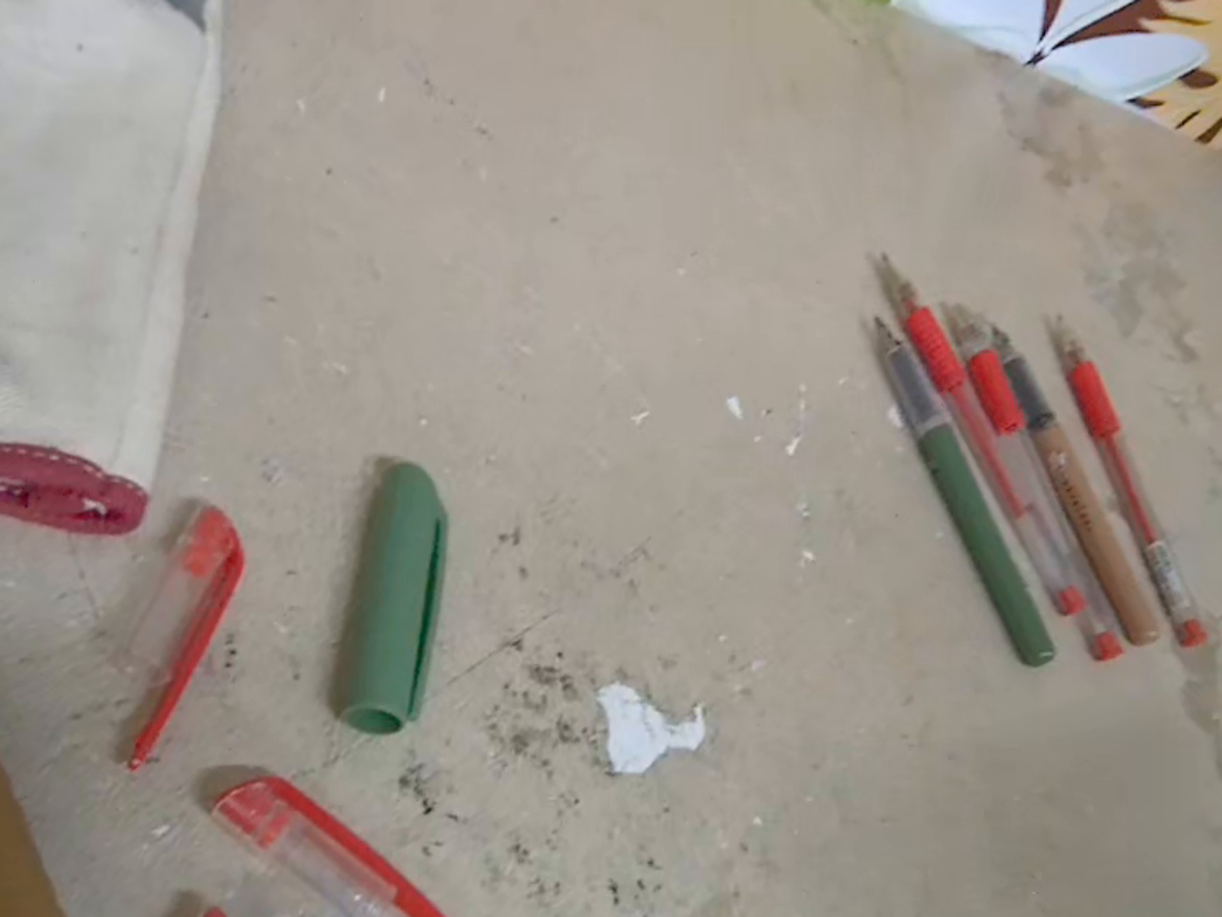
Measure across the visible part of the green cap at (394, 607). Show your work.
Actual span ≈ 5.8 cm
Opposite edges: (375, 734), (416, 465)
Span in pixels = √((416 − 375)² + (734 − 465)²) = 272 px
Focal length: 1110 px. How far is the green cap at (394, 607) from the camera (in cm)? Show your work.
Depth = focal length × actual span / span in pixels = 1110 × 5.8 / 272 = 23.7 cm
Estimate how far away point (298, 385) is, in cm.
25.5
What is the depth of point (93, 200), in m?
0.231
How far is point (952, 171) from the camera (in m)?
0.482
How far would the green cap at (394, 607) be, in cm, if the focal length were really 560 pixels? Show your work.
Depth = focal length × actual span / span in pixels = 560 × 5.8 / 272 = 11.9 cm
